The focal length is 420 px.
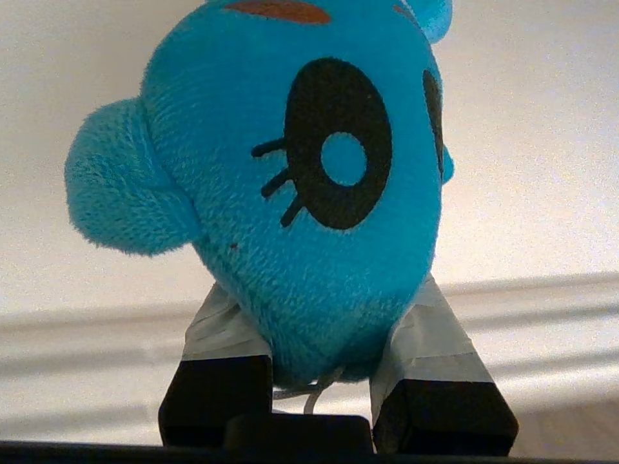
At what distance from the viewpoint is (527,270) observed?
38.7 centimetres

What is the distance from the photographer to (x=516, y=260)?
1.269 feet

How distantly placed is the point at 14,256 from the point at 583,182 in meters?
0.502

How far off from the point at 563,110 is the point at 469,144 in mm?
130

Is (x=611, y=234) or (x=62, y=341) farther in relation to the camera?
(x=611, y=234)

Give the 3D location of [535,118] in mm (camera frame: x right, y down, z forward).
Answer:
(225, -113, 440)

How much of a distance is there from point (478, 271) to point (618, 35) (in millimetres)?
365

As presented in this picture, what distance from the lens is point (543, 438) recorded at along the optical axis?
0.423 meters

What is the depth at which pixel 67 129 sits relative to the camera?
0.300m

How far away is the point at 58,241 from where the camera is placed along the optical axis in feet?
0.912

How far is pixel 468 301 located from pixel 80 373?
0.990 feet

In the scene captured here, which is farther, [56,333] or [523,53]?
[523,53]

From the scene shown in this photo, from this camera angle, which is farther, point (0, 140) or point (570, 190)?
point (570, 190)

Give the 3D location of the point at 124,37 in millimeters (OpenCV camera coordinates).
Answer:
(-151, -159, 332)

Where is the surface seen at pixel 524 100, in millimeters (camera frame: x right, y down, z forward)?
(216, -132, 443)

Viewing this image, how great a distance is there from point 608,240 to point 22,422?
51.2 centimetres

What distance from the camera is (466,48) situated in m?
0.438

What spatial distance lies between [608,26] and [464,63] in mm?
219

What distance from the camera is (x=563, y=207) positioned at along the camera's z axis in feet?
1.376

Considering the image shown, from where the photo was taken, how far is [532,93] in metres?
0.449

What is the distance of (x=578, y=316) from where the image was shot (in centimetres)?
39.7
